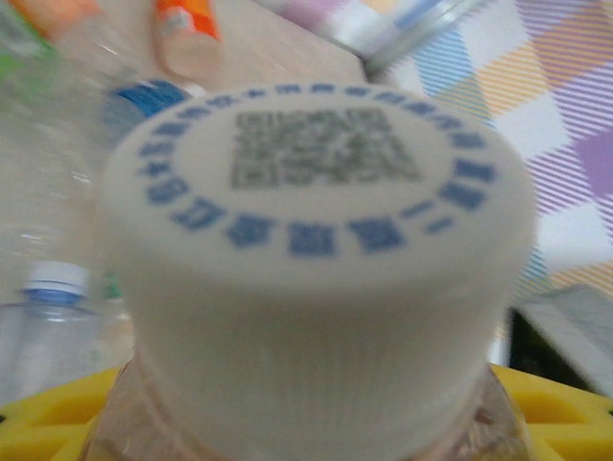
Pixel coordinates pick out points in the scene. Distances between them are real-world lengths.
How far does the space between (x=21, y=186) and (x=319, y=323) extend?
0.296 m

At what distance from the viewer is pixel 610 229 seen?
0.525 meters

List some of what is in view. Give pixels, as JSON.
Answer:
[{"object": "clear white-capped bottle", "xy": [316, 239]}]

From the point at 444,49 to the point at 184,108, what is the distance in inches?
28.35

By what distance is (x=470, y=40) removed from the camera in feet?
2.112

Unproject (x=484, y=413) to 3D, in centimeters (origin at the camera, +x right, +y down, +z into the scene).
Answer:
(3.0, 3.0, 6.3)

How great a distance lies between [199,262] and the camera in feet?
0.162

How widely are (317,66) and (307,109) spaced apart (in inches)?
22.52

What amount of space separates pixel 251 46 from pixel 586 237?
54.1 centimetres

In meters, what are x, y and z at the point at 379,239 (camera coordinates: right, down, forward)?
(0.010, 0.001, 0.052)

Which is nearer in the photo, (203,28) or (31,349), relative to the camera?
(31,349)

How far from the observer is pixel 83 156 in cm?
29.3

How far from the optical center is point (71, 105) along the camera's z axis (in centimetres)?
25.6

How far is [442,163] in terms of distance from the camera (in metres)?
0.062

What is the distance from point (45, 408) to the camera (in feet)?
0.209

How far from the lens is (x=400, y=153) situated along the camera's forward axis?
64 millimetres

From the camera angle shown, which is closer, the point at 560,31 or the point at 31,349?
the point at 31,349
